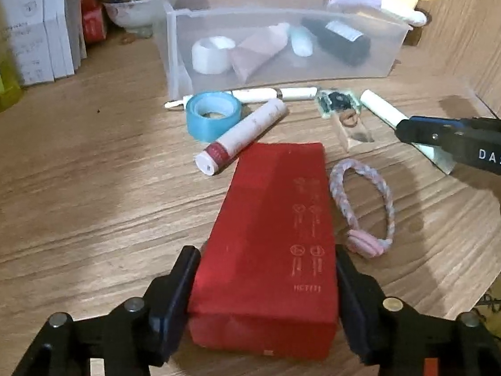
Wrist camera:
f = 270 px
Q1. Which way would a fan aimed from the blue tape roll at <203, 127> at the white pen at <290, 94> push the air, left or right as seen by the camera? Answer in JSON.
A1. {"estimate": "right"}

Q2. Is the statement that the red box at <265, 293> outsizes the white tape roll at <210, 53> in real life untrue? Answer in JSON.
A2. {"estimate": "no"}

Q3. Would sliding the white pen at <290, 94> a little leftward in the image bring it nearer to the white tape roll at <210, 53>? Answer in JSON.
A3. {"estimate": "yes"}

